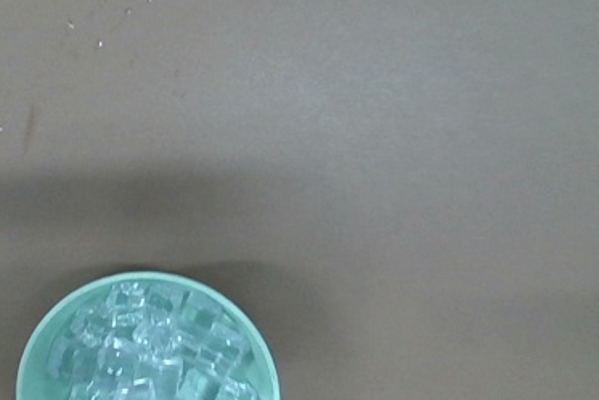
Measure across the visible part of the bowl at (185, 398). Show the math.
Actual size ~ 13.5 cm
Edges: (16, 398), (280, 398)
Size in the image = 280 - 16 = 264 px
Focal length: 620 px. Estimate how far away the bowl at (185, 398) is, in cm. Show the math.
Distance = focal length * actual size / size in the image = 620 * 13.5 / 264 = 31.7 cm
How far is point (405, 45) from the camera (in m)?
0.342
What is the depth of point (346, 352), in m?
0.366
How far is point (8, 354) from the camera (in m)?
0.369
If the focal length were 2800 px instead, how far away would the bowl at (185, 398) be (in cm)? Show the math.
Distance = focal length * actual size / size in the image = 2800 * 13.5 / 264 = 143.2 cm
